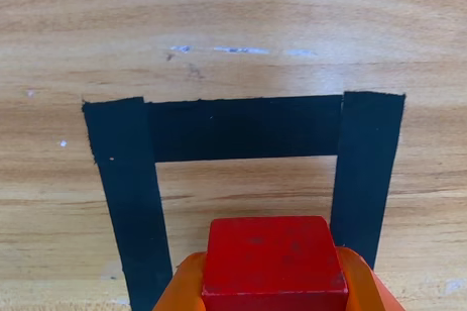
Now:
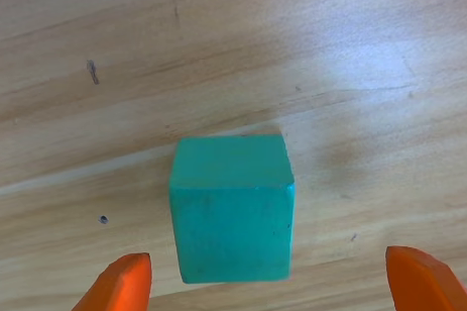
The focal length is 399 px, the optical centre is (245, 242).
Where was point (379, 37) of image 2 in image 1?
out of view
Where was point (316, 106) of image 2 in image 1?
out of view
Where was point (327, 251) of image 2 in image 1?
out of view
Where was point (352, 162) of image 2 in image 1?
out of view
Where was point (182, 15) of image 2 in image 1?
out of view
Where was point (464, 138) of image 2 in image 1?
out of view
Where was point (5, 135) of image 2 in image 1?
out of view
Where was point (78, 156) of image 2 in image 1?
out of view
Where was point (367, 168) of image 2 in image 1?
out of view
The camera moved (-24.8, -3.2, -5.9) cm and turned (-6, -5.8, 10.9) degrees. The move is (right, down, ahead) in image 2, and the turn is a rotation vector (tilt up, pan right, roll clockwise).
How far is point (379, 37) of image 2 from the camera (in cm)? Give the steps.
In image 1: out of view, so can't triangulate
Depth: about 13.5 cm
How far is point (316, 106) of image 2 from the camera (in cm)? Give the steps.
In image 1: out of view, so can't triangulate
Depth: about 14.9 cm
